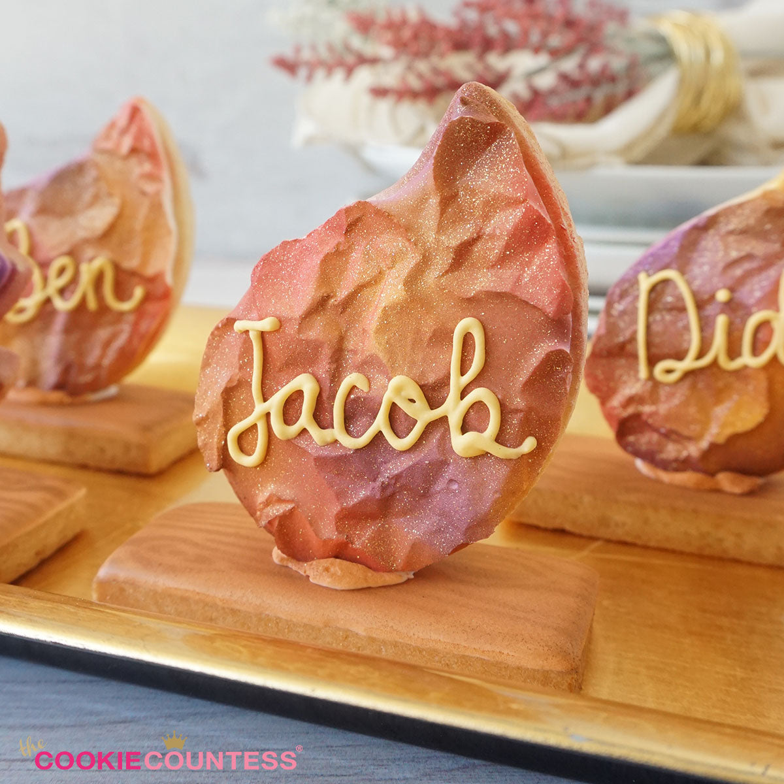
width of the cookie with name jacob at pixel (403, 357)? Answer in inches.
2.4 in.
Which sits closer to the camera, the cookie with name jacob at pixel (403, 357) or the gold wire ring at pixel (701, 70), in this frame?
The cookie with name jacob.
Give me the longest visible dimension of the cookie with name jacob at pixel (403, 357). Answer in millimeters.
88 mm.
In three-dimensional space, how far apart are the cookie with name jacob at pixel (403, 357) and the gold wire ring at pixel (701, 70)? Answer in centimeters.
23.8 cm.
